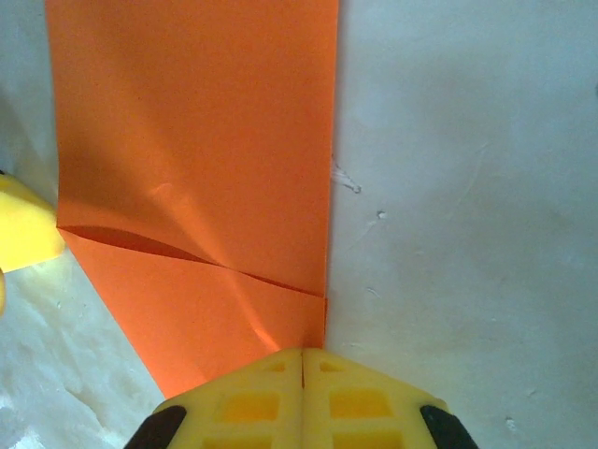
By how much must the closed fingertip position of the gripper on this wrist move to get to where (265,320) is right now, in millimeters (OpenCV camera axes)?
(-9, -11, 3)

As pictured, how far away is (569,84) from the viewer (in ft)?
0.197

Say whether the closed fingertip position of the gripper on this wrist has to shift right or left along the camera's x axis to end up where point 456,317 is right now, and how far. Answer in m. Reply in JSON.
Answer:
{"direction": "right", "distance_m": 0.032}

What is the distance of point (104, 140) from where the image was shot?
0.111 metres

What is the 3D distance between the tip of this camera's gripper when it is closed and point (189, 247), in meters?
0.045

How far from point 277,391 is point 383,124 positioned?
56 mm

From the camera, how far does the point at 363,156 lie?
78 mm

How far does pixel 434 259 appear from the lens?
0.075 meters

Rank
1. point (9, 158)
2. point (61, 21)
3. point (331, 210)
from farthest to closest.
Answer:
point (9, 158) → point (61, 21) → point (331, 210)

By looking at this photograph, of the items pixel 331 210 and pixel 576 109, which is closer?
pixel 576 109

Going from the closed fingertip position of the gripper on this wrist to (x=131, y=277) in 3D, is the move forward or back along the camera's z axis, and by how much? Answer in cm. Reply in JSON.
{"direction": "forward", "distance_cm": 2.4}

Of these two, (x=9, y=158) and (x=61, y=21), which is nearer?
(x=61, y=21)

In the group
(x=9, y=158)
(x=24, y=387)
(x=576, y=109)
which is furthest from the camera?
(x=24, y=387)

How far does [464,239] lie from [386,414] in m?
0.036

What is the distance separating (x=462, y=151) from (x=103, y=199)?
0.105 meters

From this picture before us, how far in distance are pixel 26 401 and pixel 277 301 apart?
15.7cm

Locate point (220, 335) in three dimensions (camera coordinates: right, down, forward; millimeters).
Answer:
(-23, 31, 105)

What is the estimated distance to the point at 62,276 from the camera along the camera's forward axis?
5.40 inches

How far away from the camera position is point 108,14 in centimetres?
10.1

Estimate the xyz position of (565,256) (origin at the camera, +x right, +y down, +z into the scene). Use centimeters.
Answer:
(4.8, 0.5, 6.5)

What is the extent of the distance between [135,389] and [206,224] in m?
0.074

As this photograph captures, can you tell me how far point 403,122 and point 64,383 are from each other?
166 mm

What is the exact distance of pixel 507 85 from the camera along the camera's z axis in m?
0.064

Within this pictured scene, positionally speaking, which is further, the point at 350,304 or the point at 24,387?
the point at 24,387

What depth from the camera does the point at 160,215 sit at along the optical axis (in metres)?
0.107

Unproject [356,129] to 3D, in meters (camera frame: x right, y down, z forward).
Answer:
(0.012, -0.021, 0.077)

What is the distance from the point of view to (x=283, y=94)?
8.3cm
